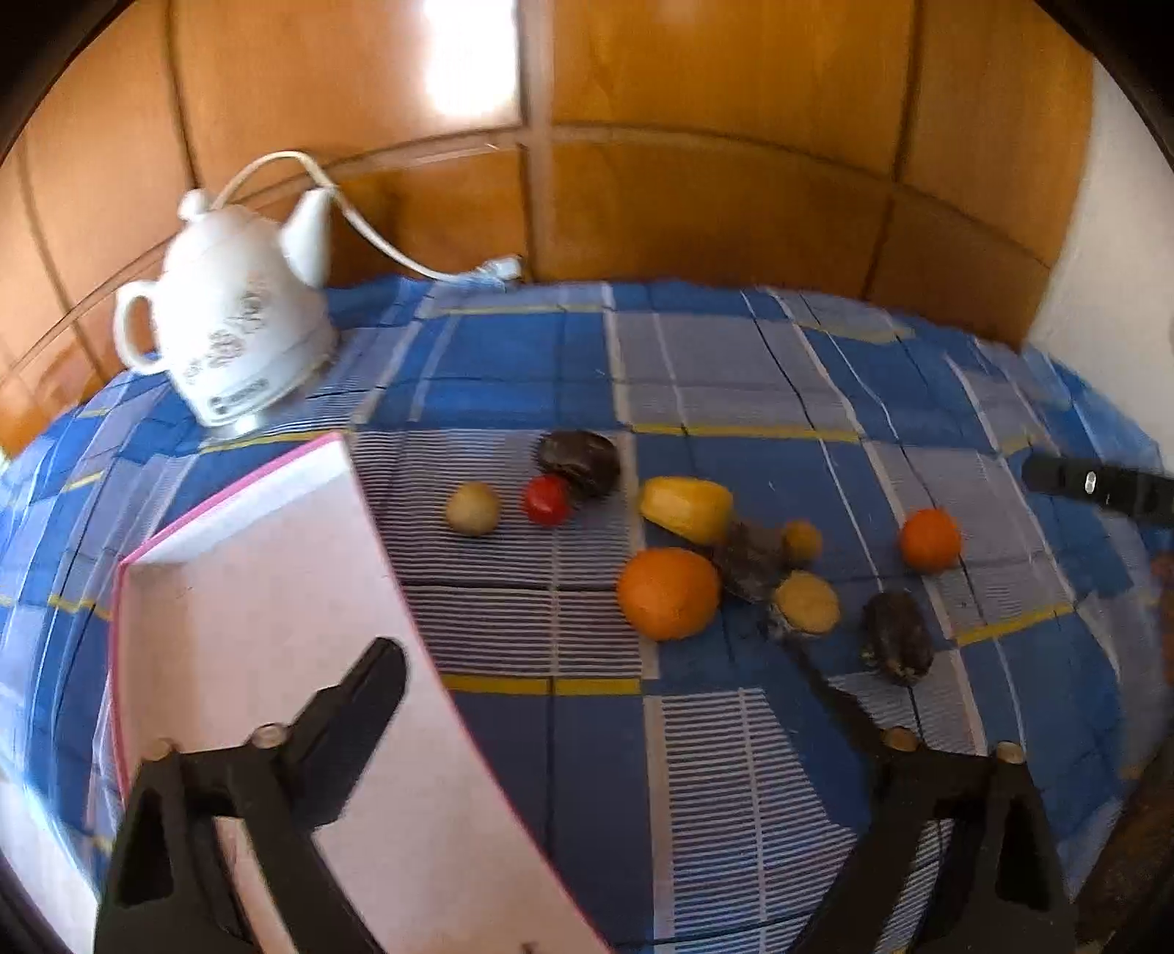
[request] Compared with the yellow fruit at column 690, row 508, does the white kettle at column 238, row 306 have more room between it and the photo's bottom edge?
[reply] Yes
[request] After a horizontal flip of the picture, would the white kettle at column 238, row 306 sit further to the right or left than the yellow fruit at column 690, row 508?
[reply] Right
[request] Which direction, right or left from the camera's perspective, does the large orange at column 666, row 591 travel if someone pushes it directly away from the white kettle at column 238, row 306?
[reply] Right
[request] Suppose the picture is drawn on a screen starting at its bottom row. Which shows up first, the large orange at column 666, row 591 or the white kettle at column 238, row 306?
[reply] The large orange
